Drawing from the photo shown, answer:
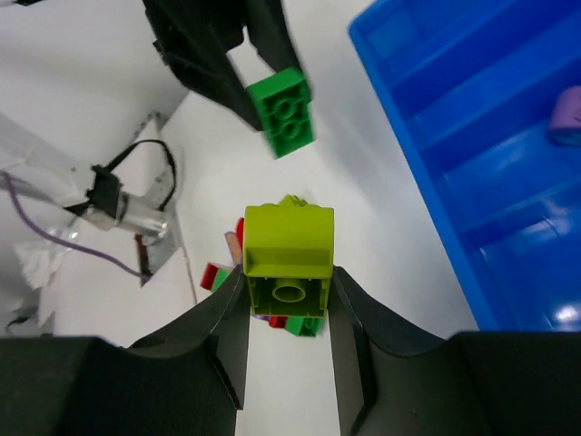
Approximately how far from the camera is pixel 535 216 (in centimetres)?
27.4

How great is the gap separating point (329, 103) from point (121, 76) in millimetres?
552

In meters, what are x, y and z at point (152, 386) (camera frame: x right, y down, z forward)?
(-0.020, 0.022, 0.048)

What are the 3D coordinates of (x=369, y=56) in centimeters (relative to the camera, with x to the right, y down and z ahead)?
(7.1, -16.4, 35.1)

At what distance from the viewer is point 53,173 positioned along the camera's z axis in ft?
1.596

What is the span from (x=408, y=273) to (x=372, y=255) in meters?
0.044

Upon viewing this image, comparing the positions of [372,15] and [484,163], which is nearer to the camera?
[484,163]

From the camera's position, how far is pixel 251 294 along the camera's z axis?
0.137 metres

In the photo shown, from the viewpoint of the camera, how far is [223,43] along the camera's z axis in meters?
0.245

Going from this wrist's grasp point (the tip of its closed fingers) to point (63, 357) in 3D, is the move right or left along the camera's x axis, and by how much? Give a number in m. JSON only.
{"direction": "left", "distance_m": 0.019}

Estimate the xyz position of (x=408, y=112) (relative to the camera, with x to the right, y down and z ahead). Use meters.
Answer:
(0.118, -0.117, 0.379)

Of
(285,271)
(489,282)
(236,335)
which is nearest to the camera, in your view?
(236,335)

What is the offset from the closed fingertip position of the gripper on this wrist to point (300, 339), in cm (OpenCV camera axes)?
(0.6, 11.1, 25.5)

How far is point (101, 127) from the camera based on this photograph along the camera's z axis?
0.860 meters

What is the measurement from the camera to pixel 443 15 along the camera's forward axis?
395 mm

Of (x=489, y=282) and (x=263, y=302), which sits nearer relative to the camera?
(x=263, y=302)

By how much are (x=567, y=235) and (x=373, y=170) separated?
195 mm

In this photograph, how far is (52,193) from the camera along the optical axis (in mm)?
509

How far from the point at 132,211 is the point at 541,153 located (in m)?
0.584

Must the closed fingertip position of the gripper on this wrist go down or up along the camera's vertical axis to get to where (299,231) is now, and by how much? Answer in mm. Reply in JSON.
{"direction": "up", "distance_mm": 19}

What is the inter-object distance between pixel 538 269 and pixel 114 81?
86.1 centimetres

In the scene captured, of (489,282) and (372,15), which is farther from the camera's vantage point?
(372,15)

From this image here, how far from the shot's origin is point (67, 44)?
0.706 metres

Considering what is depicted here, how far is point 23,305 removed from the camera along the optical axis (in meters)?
1.236

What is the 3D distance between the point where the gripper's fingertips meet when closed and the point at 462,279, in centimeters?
14.1

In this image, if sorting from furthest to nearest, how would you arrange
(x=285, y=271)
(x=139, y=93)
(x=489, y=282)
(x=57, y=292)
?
(x=57, y=292)
(x=139, y=93)
(x=489, y=282)
(x=285, y=271)

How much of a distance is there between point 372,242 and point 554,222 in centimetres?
16.1
